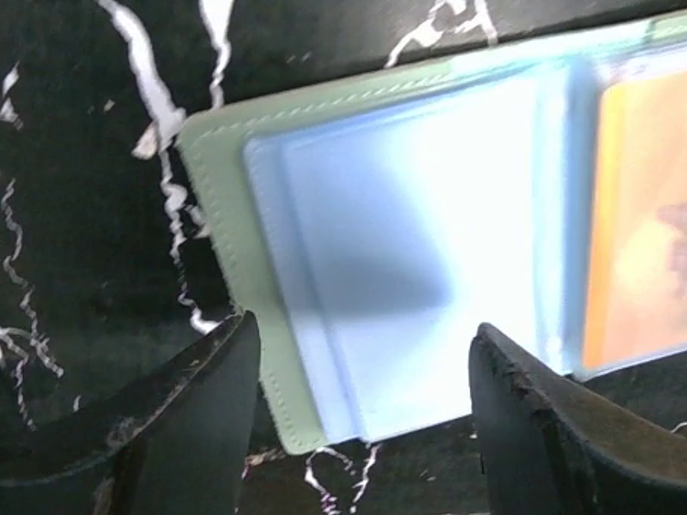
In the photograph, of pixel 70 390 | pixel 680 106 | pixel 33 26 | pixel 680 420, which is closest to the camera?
pixel 33 26

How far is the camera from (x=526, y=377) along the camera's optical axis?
10.5cm

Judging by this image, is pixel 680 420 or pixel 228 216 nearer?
pixel 228 216

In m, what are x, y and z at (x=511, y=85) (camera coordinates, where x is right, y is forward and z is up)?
(0.036, 0.138, 0.037)

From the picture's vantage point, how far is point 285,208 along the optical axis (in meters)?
0.14

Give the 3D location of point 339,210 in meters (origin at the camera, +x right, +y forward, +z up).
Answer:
(-0.001, 0.147, 0.011)

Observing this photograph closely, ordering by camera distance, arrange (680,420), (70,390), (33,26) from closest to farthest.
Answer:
(33,26) < (70,390) < (680,420)

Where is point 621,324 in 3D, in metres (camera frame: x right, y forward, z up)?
(0.077, 0.176, -0.018)

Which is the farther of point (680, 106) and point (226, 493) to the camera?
point (680, 106)

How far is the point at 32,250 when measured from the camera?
0.480 ft

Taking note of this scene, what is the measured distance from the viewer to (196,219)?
0.15 meters

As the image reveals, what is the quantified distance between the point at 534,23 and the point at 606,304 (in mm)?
78

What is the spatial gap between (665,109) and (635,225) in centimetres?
2.9

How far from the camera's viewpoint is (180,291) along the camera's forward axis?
0.520ft

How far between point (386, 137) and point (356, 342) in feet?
0.18

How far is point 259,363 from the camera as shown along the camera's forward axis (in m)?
0.17

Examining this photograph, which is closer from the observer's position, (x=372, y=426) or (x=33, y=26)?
(x=33, y=26)

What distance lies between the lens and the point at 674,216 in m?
0.16

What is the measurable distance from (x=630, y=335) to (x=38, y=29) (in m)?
0.16

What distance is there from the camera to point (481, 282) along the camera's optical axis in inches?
6.47

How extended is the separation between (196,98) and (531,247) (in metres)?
0.09

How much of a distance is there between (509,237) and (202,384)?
0.09 m

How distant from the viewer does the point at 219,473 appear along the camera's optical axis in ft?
0.37
